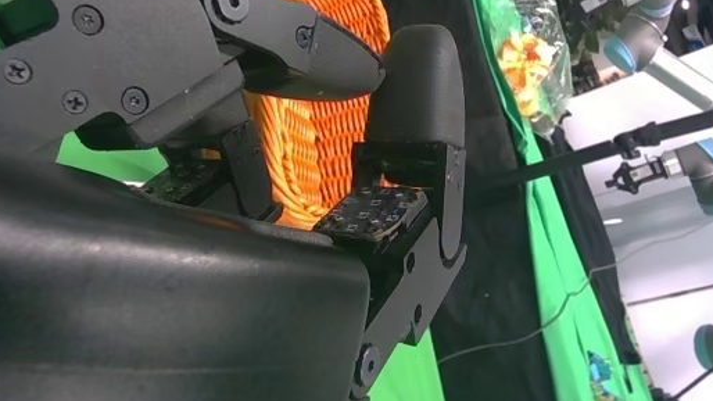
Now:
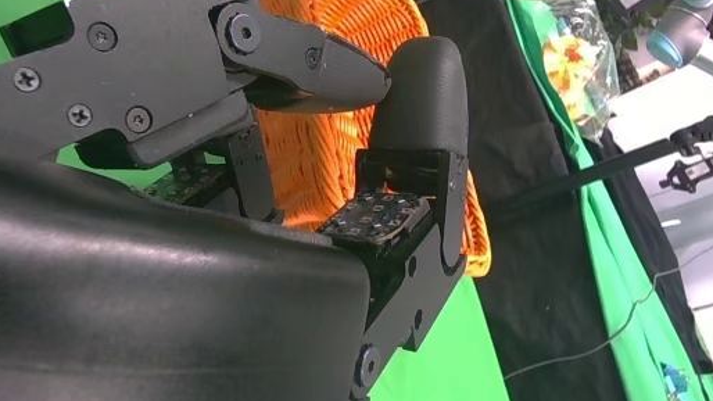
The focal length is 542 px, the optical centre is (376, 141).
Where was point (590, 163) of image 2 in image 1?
[539, 158]
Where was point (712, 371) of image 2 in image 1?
[638, 362]
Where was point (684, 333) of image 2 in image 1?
[614, 325]
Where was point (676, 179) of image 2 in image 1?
[620, 180]
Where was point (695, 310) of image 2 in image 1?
[628, 304]
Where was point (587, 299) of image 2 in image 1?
[524, 288]
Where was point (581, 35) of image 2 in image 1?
[540, 35]
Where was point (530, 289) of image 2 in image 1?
[472, 276]
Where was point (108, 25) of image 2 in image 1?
moved
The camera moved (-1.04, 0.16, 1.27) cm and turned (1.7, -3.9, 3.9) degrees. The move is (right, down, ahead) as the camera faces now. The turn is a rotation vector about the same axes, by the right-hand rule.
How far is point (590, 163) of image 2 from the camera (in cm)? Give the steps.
Same point in image 1: (539, 158)
Lens distortion: small
Corrected for the turn = (539, 158) rotated by (-1.7, 3.9, -3.9) degrees = (582, 162)
Shift in x = 582 − 590 = -8 px, too small to triangulate
Estimated depth ≈ 93.0 cm
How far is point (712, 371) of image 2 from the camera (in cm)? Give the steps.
Same point in image 1: (638, 362)
Lens distortion: small
Corrected for the turn = (638, 362) rotated by (-1.7, 3.9, -3.9) degrees = (705, 369)
Shift in x = 705 − 712 = -7 px, too small to triangulate
Estimated depth ≈ 111.6 cm
